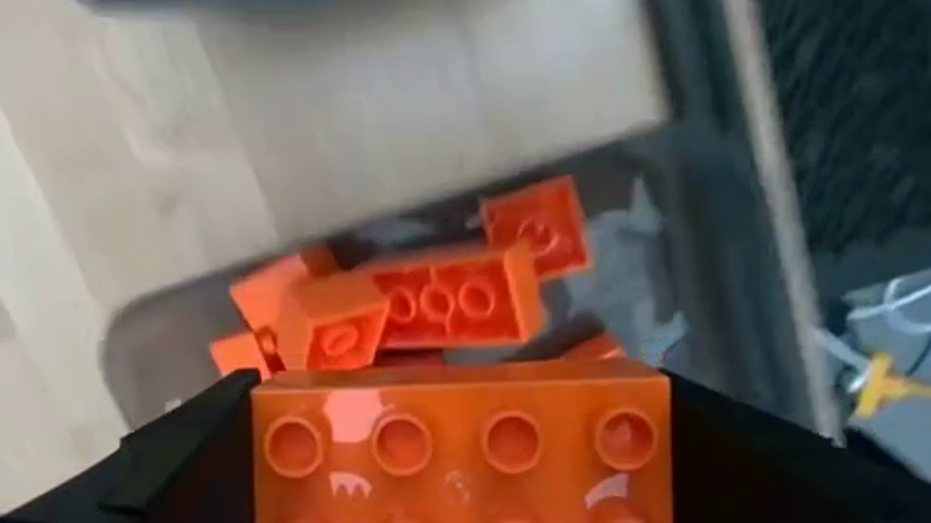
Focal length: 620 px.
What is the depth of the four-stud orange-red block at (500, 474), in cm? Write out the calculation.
Actual span: about 6.0 cm
Edges: (254, 481), (669, 470)
Span in pixels = sqrt((669 - 254)^2 + (481 - 470)^2) = 415 px
Distance from the camera = focal length * actual span / span in pixels = 620 * 6.0 / 415 = 9.0 cm
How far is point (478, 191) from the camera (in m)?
0.246
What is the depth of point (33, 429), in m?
0.312
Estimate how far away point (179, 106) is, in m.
0.252
